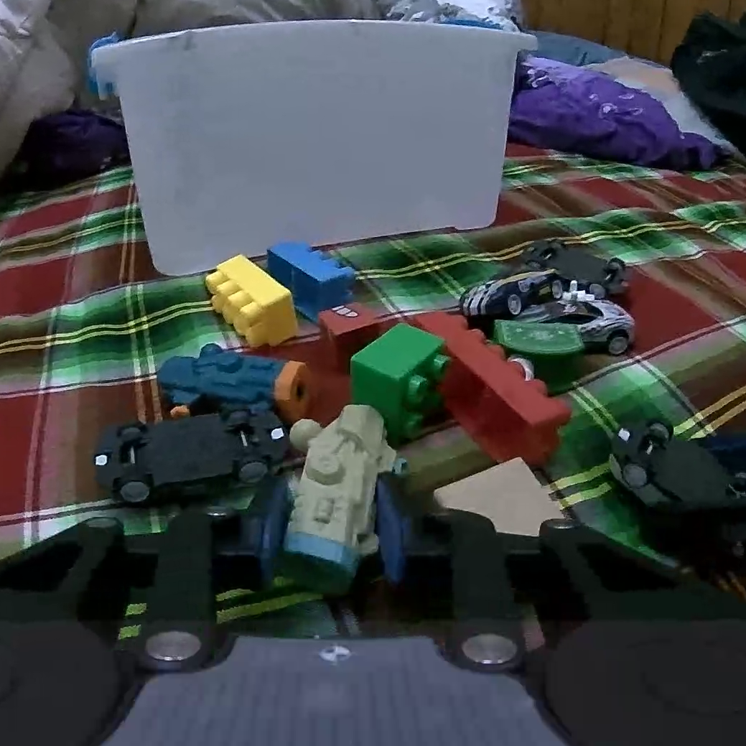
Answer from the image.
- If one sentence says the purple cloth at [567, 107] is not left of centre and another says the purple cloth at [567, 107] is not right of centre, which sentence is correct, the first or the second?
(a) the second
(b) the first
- b
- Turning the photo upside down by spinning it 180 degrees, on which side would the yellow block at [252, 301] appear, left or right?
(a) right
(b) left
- a
